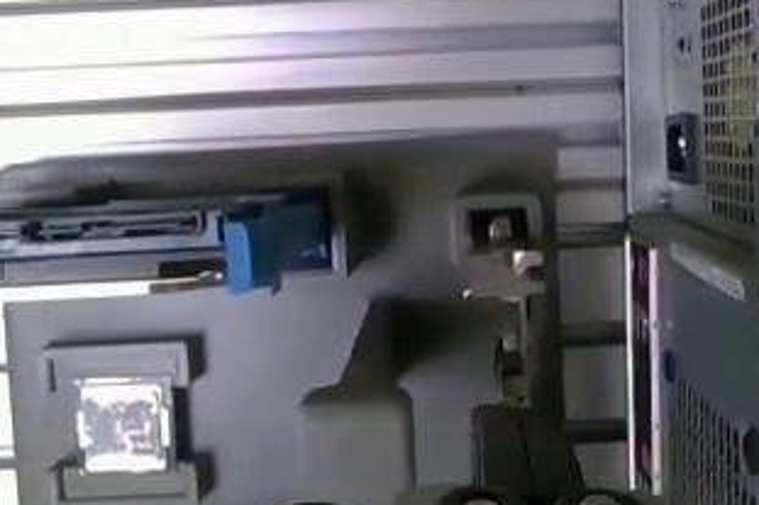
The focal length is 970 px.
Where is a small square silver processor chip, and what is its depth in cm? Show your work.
Position in the image: (125, 413)
Endpoints: (76, 425), (172, 425)
Size in pixels = 172 - 76 = 96 px
Actual size ≈ 3.6 cm
Distance from the camera = focal length * actual size / size in pixels = 970 * 3.6 / 96 = 36.4 cm
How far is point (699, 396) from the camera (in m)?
0.276
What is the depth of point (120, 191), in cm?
37.4
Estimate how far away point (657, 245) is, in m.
0.319
